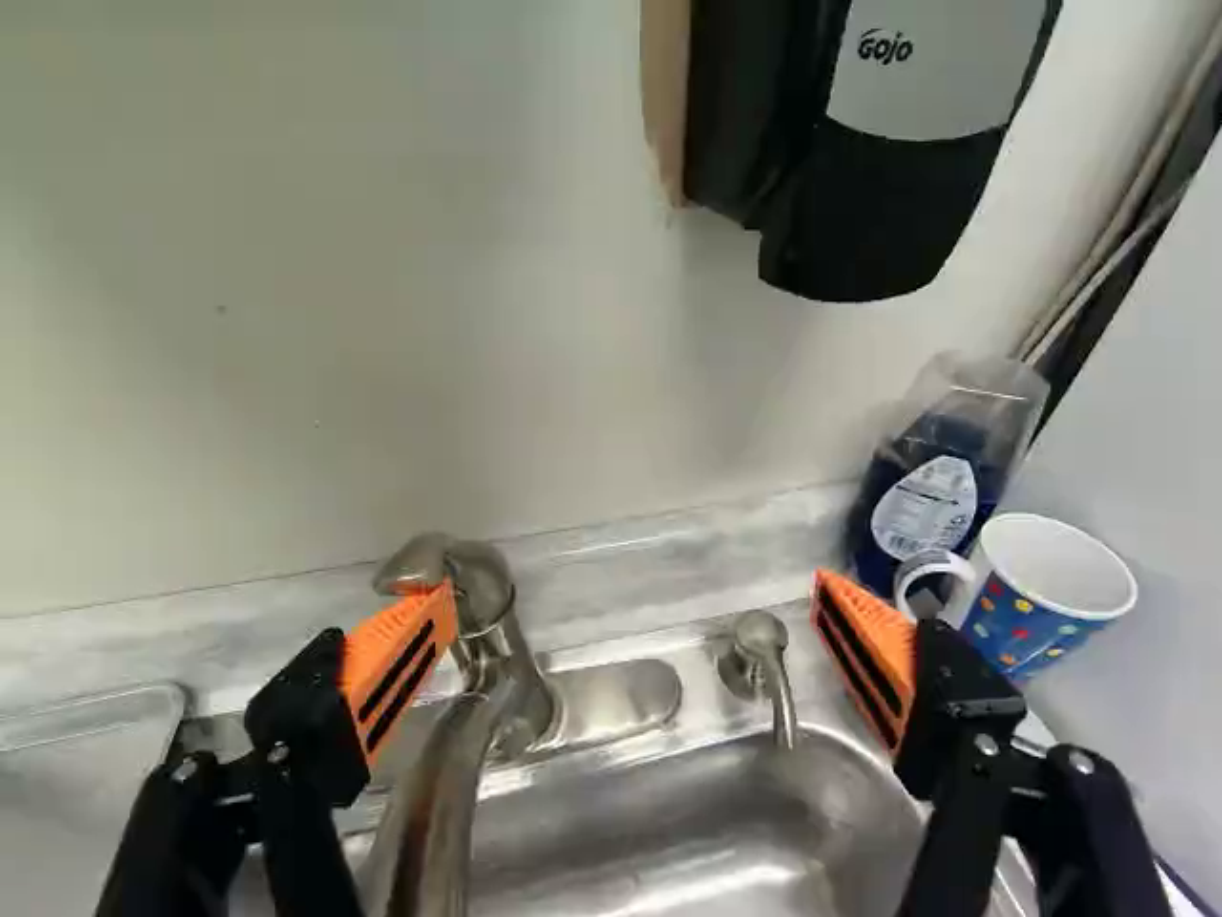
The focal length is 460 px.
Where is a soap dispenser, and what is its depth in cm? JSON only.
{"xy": [860, 172], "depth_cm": 16.8}
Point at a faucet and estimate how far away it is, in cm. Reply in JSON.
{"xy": [501, 669], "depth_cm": 27.1}
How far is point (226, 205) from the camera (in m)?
0.20
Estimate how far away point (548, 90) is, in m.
0.20
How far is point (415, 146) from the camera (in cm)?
20.7
